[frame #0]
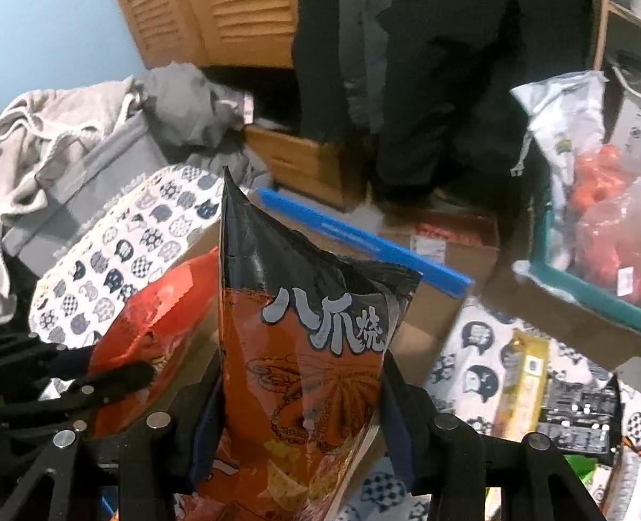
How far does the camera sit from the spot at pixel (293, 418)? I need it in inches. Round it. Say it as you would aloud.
three inches

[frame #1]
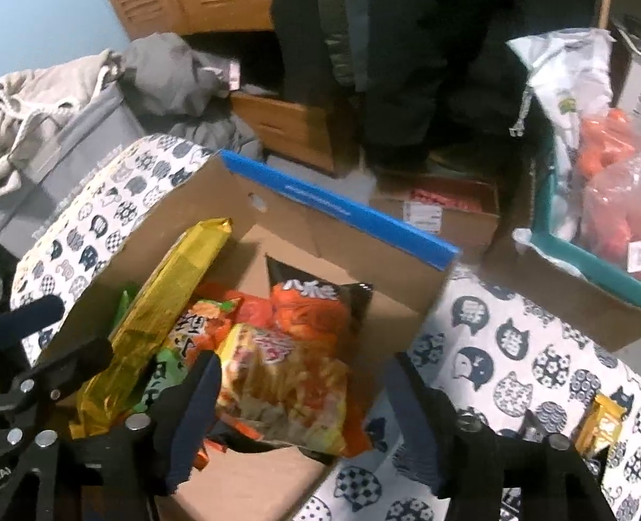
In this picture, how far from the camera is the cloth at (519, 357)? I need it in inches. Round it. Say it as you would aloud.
ten inches

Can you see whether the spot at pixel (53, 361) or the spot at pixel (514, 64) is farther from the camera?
the spot at pixel (514, 64)

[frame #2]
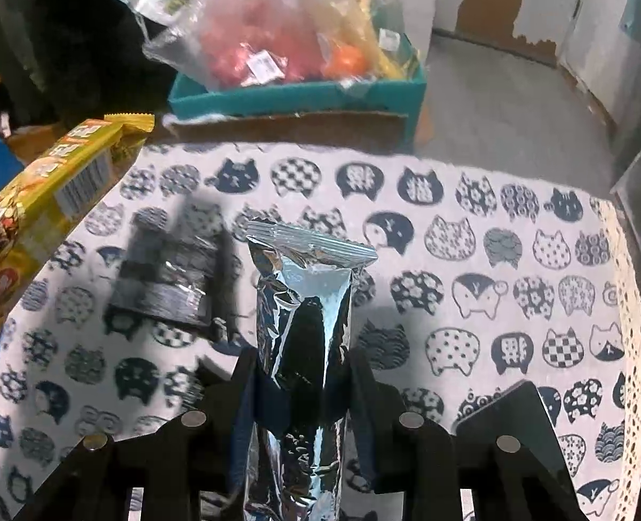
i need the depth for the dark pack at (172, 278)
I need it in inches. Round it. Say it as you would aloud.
ten inches

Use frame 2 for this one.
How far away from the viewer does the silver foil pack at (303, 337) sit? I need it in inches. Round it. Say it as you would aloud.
four inches

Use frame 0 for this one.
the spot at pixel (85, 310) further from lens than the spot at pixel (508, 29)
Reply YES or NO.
YES

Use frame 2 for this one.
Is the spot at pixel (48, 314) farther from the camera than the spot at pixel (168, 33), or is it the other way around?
the spot at pixel (168, 33)

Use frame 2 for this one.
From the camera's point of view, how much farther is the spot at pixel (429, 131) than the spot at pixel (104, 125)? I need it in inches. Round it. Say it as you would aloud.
twenty-nine inches

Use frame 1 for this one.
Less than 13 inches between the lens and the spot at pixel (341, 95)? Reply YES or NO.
NO

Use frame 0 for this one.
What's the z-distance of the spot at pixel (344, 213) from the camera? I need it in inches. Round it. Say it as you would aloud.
thirty-seven inches

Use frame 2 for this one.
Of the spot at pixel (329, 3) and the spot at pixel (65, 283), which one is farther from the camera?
the spot at pixel (329, 3)

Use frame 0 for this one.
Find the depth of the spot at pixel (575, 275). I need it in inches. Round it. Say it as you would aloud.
fourteen inches

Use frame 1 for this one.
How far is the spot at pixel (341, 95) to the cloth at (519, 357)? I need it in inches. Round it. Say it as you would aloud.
nineteen inches

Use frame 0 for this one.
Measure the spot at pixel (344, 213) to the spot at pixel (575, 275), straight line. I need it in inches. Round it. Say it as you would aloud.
twenty-six inches

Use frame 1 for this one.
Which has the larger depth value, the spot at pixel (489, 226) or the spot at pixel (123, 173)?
the spot at pixel (489, 226)

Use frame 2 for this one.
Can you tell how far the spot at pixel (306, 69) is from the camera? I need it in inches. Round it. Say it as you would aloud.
fifteen inches

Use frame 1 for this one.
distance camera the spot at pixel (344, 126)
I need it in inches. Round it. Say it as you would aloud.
thirty inches

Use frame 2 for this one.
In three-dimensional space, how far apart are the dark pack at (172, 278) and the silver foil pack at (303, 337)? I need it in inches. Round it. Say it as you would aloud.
seven inches

